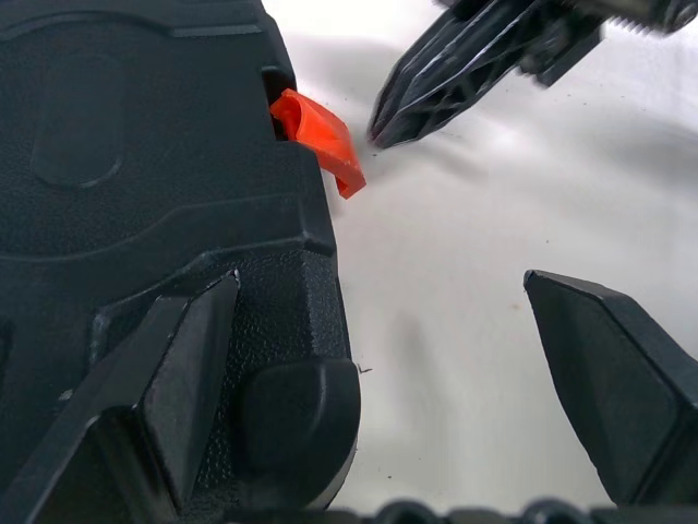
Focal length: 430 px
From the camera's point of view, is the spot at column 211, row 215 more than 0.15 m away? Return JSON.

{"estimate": false}

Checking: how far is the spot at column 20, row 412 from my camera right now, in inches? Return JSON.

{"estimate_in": 3.5}

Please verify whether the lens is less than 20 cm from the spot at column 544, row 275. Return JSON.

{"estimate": true}

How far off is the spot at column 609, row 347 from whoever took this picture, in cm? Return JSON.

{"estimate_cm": 7.4}

